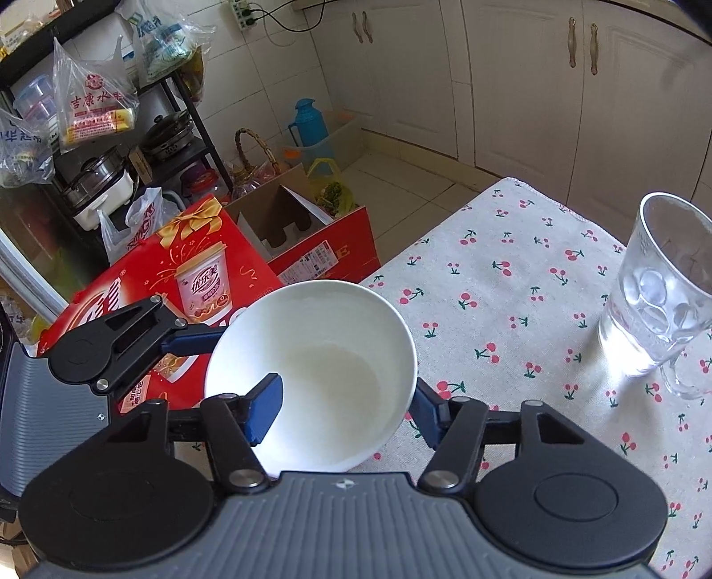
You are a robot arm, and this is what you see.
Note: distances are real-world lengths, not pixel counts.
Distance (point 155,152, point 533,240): 127 cm
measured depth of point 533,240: 24 cm
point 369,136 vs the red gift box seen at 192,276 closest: the red gift box seen at 192,276
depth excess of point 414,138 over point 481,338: 103 cm
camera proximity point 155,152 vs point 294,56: point 155,152
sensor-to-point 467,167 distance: 111 cm
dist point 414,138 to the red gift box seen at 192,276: 120 cm
